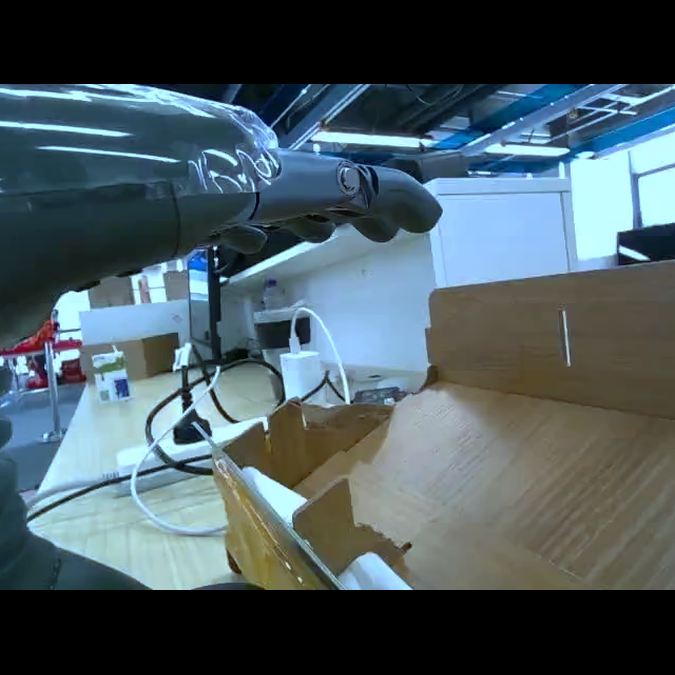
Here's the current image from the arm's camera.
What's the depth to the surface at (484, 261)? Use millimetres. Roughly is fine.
488 mm
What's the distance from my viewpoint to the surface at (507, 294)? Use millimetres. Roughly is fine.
241 mm
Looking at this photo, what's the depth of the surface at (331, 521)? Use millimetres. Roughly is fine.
166 mm
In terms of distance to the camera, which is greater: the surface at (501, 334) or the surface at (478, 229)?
the surface at (478, 229)
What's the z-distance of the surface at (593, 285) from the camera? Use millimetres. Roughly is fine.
199 mm
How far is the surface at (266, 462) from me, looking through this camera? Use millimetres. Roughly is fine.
263 mm
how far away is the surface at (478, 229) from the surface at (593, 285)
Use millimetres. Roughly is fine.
301 mm
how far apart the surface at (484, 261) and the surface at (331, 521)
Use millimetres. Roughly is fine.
389 mm
